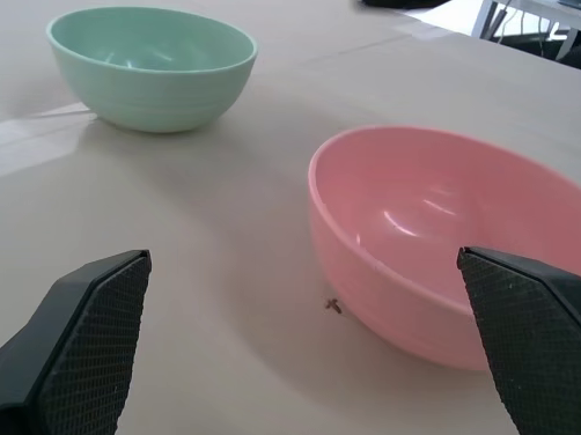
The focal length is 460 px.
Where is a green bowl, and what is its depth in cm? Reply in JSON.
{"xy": [149, 53], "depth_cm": 36.1}
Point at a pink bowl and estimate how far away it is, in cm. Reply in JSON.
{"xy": [401, 196], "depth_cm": 26.5}
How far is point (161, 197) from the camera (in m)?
0.260
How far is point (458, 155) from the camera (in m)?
0.244
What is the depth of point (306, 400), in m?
0.170
